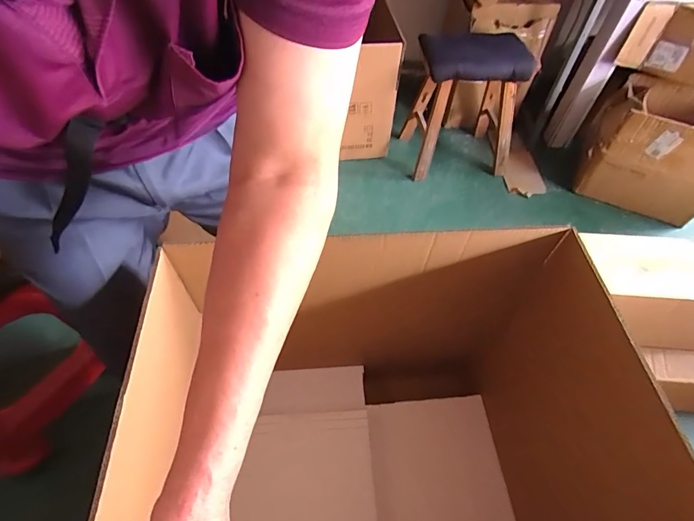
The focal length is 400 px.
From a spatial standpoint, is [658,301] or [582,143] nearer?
[658,301]

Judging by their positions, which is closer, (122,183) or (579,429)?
(122,183)

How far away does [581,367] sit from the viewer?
0.585 meters

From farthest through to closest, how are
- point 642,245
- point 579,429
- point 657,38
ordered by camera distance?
point 657,38 > point 642,245 > point 579,429

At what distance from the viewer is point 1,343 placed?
36.92 inches

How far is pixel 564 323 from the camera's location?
605 mm

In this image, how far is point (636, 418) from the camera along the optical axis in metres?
0.486

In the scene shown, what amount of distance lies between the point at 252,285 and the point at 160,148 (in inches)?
10.24

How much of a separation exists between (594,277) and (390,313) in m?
0.469

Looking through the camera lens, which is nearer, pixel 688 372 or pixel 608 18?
pixel 688 372

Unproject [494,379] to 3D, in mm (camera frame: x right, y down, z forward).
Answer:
(304, 245, 824)

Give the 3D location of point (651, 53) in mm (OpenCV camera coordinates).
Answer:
(888, -603, 1166)

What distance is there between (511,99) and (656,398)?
0.992 m

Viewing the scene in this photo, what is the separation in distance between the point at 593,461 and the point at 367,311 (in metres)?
0.506

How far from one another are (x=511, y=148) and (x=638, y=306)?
60.6 centimetres

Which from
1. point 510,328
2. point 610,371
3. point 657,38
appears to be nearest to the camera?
point 610,371

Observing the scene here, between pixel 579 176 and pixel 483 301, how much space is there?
0.754m

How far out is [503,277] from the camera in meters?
0.740

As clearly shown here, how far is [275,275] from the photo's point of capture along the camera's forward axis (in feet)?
0.931

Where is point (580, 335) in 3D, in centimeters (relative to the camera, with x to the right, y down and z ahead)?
(33.6, 10.8, 57.6)

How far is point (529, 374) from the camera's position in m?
0.726

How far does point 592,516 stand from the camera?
606 millimetres

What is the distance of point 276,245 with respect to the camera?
0.286 meters
